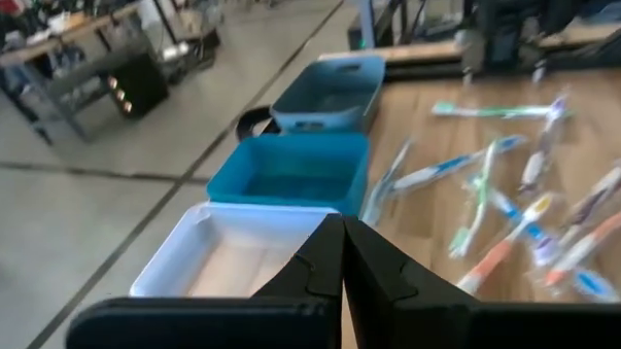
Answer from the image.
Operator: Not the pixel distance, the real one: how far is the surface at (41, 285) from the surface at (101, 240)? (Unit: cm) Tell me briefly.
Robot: The distance of the surface at (41, 285) from the surface at (101, 240) is about 34.6 centimeters.
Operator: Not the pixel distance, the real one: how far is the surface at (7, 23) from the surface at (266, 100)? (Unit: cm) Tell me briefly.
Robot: The distance of the surface at (7, 23) from the surface at (266, 100) is about 230.6 centimeters.
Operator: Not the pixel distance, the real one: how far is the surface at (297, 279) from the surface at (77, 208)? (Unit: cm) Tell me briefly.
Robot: The distance of the surface at (297, 279) from the surface at (77, 208) is about 274.4 centimeters.
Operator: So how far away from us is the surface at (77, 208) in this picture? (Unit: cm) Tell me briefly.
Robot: Measured from the camera, the surface at (77, 208) is 228.0 centimeters away.
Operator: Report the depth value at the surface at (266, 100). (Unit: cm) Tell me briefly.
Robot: The distance between the lens and the surface at (266, 100) is 290.1 centimeters.
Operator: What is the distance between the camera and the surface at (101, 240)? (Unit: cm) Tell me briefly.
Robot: The surface at (101, 240) has a depth from the camera of 194.3 centimeters.
